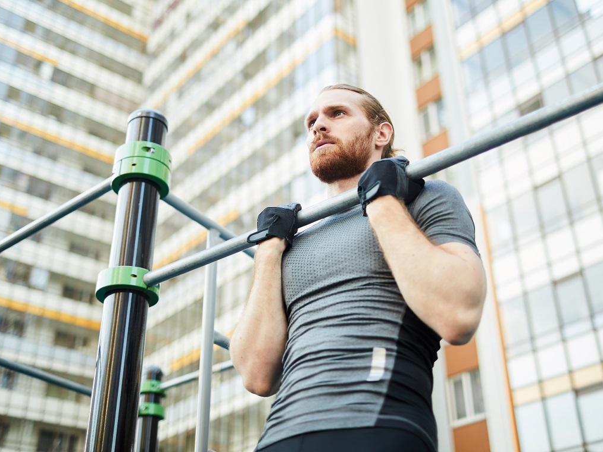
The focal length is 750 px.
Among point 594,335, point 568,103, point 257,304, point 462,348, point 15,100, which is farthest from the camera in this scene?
point 15,100

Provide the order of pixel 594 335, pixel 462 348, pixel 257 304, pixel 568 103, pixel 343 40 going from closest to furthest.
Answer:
pixel 568 103 → pixel 257 304 → pixel 594 335 → pixel 462 348 → pixel 343 40

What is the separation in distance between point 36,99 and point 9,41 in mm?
2782

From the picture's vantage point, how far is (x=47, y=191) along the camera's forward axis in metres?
33.8

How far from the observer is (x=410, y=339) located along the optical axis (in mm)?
1721

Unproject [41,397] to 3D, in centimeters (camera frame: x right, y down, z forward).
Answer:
(-1034, 682, 2975)

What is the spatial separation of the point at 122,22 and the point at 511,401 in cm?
3019

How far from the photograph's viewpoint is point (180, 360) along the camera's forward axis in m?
30.7

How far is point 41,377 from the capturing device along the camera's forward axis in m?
3.73

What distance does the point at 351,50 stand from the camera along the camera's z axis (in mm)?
27191

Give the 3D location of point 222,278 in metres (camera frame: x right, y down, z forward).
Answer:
(-2.99, 1.98, 28.58)

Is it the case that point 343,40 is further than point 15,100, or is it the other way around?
point 15,100

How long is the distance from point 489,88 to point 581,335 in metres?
8.61

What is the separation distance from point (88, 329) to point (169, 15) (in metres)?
17.7

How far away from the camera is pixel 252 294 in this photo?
2.08 meters

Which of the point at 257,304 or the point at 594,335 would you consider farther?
the point at 594,335

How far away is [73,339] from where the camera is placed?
3224cm

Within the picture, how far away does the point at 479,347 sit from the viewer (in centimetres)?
1977

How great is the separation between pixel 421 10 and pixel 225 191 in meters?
10.6

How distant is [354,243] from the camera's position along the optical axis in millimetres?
1937

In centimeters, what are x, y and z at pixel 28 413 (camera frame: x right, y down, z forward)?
(-1058, 727, 2906)

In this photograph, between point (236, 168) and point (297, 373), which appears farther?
point (236, 168)

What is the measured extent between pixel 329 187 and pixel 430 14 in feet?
83.2
